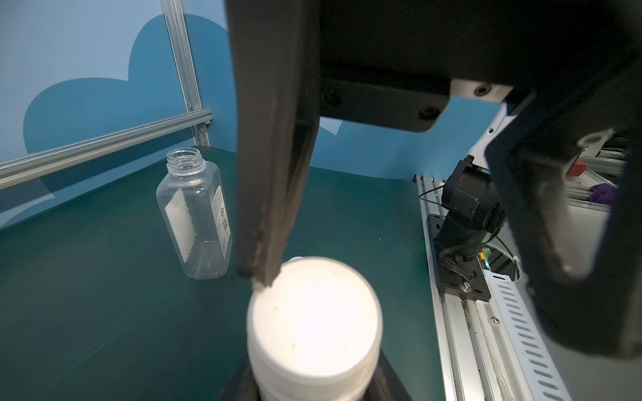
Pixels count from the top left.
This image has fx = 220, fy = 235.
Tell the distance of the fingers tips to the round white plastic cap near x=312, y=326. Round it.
The gap is 0.04 m.

